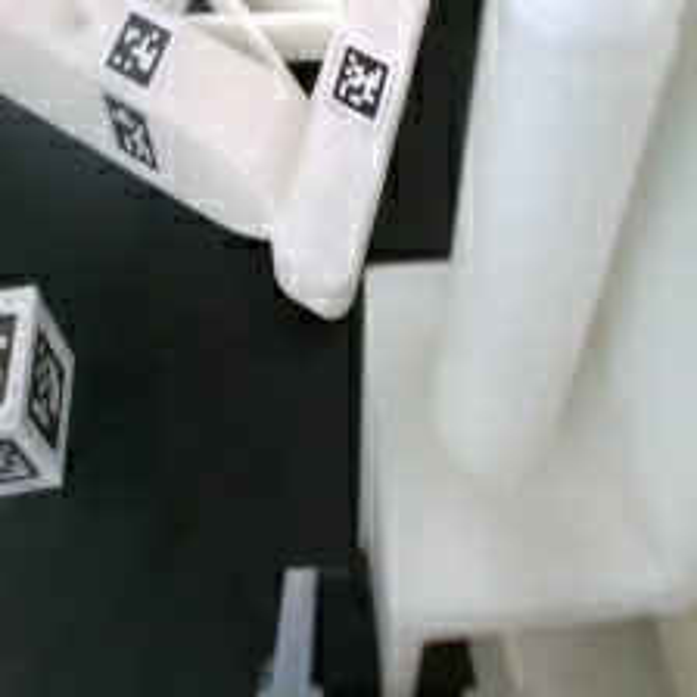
Pixel (x=45, y=639) lies at roughly 7 inches from the camera.
From the look of it, pixel (x=362, y=66) is 9 inches from the camera.
The camera sees pixel (x=178, y=104) at a depth of 8 inches.
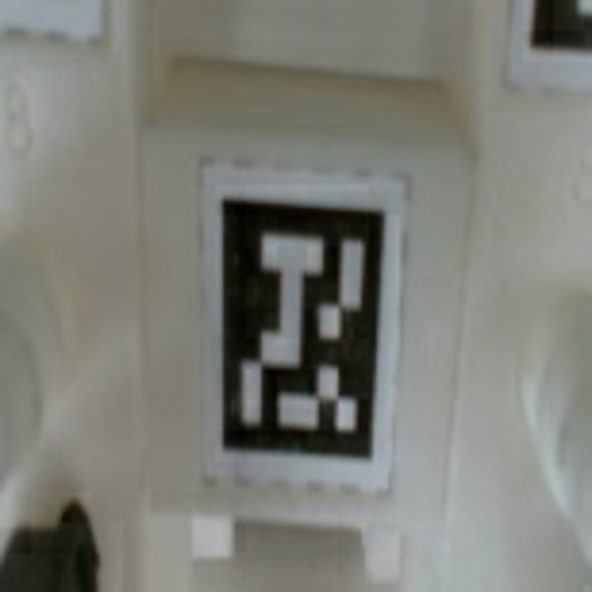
Pixel (x=394, y=424) lies at roughly 3 inches from the camera.
From the look of it, pixel (x=428, y=470) is 3 inches from the camera.
The camera sees pixel (x=294, y=394) at a depth of 3 inches.
